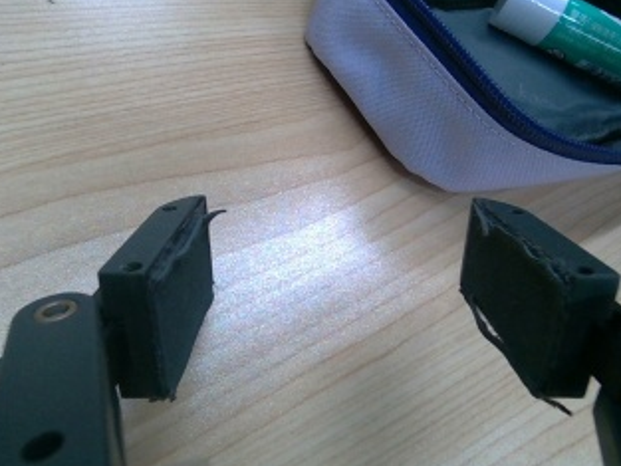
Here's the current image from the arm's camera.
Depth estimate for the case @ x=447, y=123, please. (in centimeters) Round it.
13cm.
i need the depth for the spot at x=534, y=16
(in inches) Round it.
8in.
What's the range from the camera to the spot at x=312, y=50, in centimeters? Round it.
17cm.
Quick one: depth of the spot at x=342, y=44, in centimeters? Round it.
16cm.
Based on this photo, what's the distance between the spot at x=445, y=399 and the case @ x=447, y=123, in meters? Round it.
0.08m.
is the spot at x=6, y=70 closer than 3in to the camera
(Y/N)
N.
